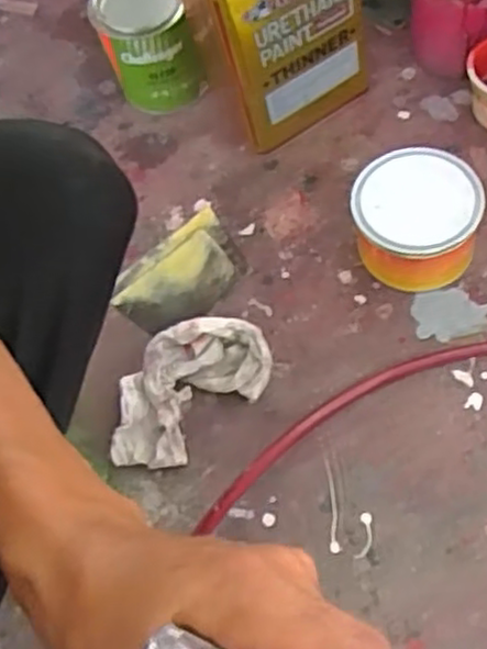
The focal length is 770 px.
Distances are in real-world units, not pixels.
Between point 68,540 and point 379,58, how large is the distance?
737 millimetres

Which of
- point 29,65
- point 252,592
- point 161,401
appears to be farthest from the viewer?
point 29,65

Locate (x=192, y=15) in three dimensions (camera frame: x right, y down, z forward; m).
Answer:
(-0.055, -0.326, 0.796)

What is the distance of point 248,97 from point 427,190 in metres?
0.22

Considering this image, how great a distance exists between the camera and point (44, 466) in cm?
32.2

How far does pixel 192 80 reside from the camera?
2.902 ft

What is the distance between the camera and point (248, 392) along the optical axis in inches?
28.70

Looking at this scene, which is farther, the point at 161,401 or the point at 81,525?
the point at 161,401

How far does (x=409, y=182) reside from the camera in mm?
716

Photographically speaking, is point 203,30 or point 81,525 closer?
point 81,525

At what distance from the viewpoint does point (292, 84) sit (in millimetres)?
788

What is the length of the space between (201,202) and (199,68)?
15.9 centimetres

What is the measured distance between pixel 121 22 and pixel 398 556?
2.065 ft

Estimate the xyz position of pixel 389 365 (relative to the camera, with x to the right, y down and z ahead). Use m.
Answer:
(0.138, 0.038, 0.728)

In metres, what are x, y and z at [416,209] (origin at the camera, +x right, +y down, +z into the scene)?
(0.160, -0.106, 0.700)

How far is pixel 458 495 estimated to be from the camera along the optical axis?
67.0 cm

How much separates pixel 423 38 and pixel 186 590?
72.1cm

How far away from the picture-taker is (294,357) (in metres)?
0.76

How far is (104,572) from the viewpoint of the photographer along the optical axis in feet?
0.95

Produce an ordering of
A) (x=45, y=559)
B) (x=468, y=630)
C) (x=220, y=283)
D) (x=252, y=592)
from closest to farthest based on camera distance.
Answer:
(x=252, y=592), (x=45, y=559), (x=468, y=630), (x=220, y=283)

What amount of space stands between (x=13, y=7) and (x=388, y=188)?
0.67 metres

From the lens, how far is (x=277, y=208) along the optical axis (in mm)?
823
